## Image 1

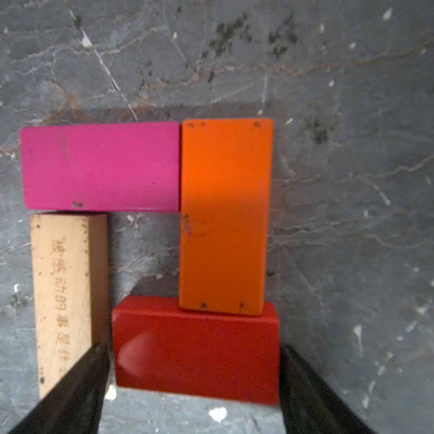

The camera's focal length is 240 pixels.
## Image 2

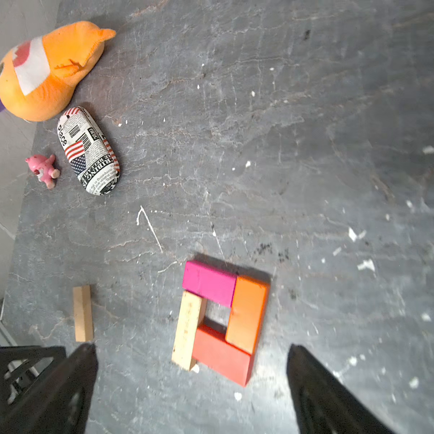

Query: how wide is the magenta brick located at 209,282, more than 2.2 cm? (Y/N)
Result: Y.
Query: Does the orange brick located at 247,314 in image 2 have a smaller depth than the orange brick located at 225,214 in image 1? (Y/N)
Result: N.
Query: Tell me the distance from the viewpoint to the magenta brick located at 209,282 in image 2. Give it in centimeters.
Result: 25
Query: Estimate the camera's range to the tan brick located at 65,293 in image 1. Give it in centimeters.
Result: 9
